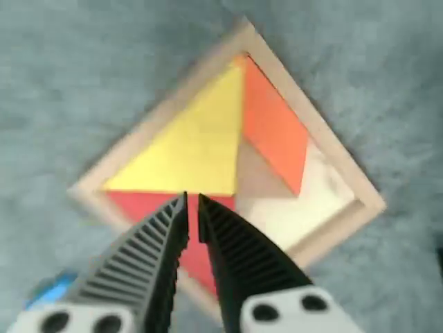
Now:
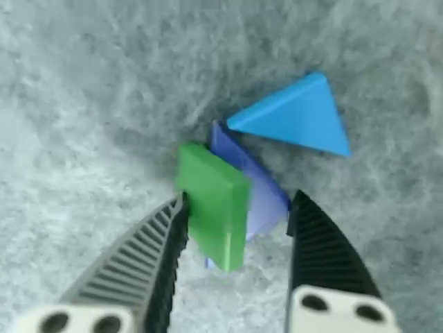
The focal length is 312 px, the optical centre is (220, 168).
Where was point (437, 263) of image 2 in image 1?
out of view
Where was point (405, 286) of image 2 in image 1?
out of view
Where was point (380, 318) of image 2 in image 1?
on the gripper
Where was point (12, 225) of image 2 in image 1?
out of view
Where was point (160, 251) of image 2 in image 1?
on the gripper
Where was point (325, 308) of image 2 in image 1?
on the gripper
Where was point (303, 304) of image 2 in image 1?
on the gripper
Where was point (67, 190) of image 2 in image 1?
out of view
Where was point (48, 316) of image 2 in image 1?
on the gripper
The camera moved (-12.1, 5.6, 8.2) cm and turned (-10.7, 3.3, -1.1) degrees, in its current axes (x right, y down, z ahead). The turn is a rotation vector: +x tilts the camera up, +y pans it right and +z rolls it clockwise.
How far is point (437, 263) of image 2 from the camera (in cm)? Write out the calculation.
In image 1: out of view, so can't triangulate
Estimated depth ≈ 14.6 cm
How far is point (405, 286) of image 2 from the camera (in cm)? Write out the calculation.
In image 1: out of view, so can't triangulate
Estimated depth ≈ 15.2 cm
